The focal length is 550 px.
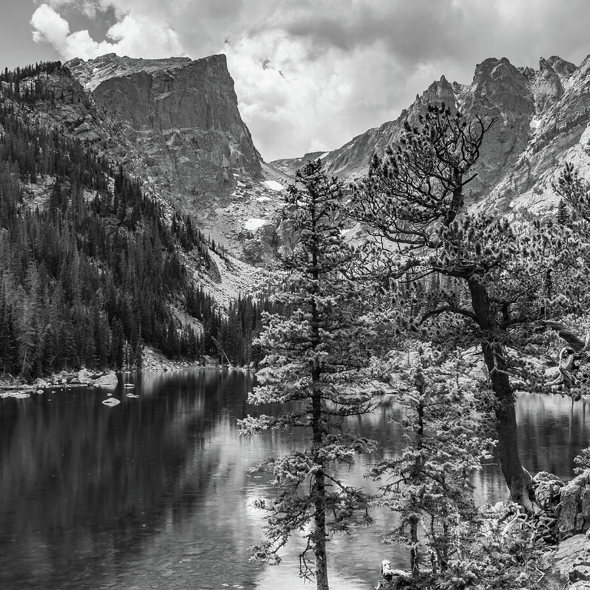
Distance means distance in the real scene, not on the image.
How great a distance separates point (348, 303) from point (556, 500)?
912cm

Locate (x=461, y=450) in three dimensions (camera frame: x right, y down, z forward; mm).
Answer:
(6172, 5735, 20250)

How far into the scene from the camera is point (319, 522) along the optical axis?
19.3 metres

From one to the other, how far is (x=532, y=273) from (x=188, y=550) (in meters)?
23.2

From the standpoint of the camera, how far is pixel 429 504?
19.9 meters

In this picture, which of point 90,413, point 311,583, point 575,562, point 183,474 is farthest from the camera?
point 90,413

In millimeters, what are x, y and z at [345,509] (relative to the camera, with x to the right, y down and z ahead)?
(1775, 7599, 19375)

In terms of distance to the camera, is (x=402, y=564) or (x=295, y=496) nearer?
(x=295, y=496)

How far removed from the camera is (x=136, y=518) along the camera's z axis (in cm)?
3403

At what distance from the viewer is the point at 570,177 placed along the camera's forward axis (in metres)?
18.2

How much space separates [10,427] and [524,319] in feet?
188

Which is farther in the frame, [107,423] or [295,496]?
[107,423]

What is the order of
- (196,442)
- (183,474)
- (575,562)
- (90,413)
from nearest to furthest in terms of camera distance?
(575,562)
(183,474)
(196,442)
(90,413)

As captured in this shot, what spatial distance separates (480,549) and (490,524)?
2194 mm

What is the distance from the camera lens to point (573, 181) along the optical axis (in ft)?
59.7

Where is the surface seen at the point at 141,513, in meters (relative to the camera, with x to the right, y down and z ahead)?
(-9.74, 13.92, 34.84)

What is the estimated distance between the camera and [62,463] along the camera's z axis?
45250mm

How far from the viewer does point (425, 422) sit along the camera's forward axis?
20.7 metres

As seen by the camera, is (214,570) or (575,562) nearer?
(575,562)

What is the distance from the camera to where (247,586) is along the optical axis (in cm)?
2511

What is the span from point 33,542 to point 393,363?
22318 millimetres

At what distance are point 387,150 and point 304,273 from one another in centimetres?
547

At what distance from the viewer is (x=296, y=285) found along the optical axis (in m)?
20.2
